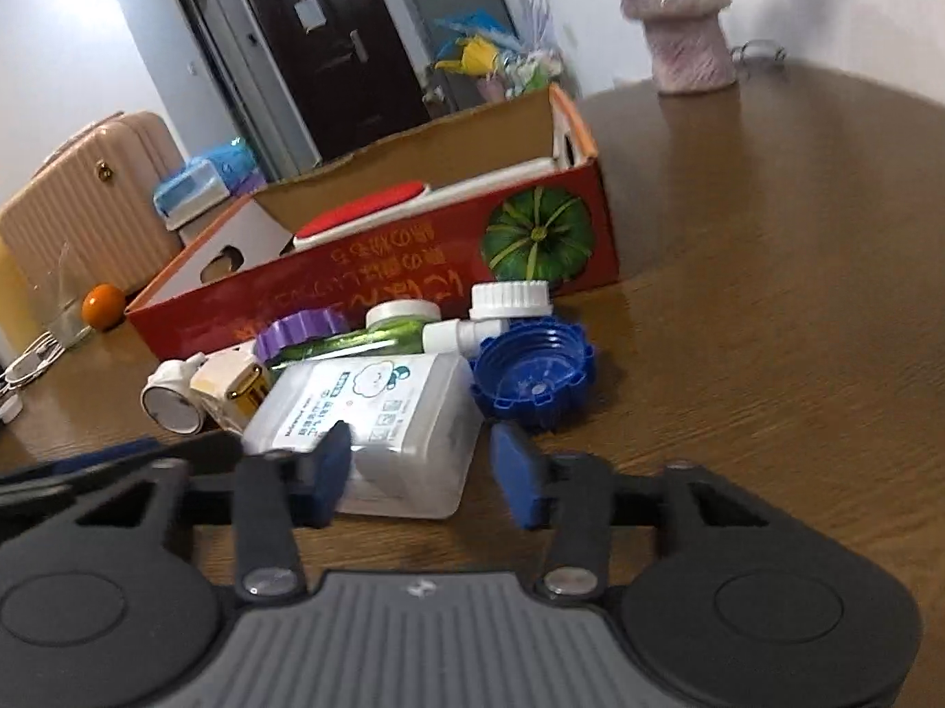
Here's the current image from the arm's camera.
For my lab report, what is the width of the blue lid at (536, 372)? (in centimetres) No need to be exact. Approximately 5 cm.
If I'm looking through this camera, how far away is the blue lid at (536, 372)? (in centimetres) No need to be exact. Approximately 21 cm.
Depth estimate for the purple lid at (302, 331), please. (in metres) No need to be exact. Approximately 0.26 m.
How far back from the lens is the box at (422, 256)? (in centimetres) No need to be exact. Approximately 26 cm.
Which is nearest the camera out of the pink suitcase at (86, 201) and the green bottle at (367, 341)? The green bottle.
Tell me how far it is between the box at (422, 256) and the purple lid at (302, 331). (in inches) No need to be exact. Approximately 3 in.
